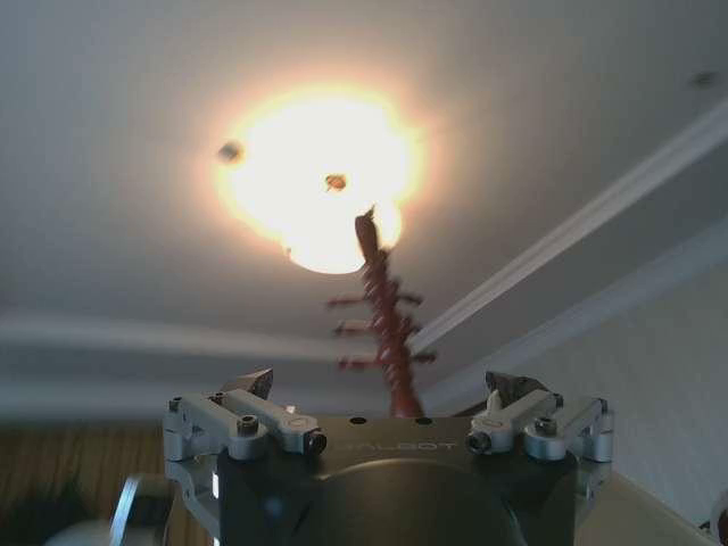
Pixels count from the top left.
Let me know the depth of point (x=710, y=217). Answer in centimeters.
roughly 276.6cm
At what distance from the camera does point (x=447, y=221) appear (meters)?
roughly 2.631m
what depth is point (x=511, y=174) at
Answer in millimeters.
roughly 2368mm
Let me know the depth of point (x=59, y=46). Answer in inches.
roughly 58.9in
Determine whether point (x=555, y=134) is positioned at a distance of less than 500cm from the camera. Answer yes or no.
yes
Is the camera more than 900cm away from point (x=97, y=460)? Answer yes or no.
no
